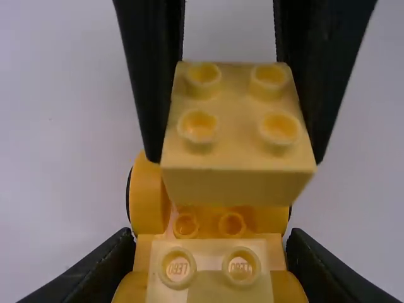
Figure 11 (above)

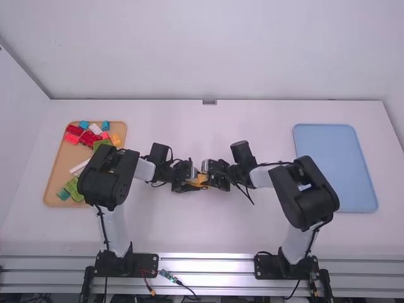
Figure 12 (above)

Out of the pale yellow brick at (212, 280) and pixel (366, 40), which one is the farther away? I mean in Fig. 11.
pixel (366, 40)
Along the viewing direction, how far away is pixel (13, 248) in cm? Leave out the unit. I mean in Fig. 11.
10.9
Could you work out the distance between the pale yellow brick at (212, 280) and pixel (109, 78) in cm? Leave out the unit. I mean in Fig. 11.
14.9
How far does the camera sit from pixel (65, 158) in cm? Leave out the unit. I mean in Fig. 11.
13.3
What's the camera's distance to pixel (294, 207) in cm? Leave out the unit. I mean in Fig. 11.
11.3
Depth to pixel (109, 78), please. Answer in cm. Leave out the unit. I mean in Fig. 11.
16.6
